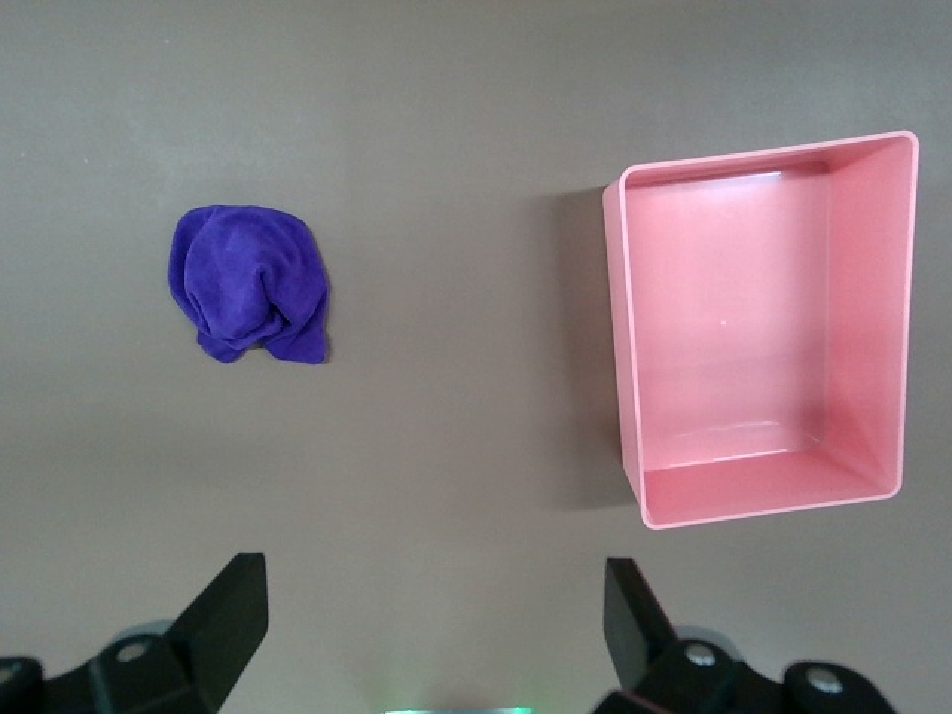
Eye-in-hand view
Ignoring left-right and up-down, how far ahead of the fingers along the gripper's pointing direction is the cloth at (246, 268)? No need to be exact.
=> Around 37 cm forward.
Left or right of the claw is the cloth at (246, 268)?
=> left
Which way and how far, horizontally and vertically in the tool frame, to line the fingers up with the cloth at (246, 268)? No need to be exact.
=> Shift 20 cm left and 10 cm up.
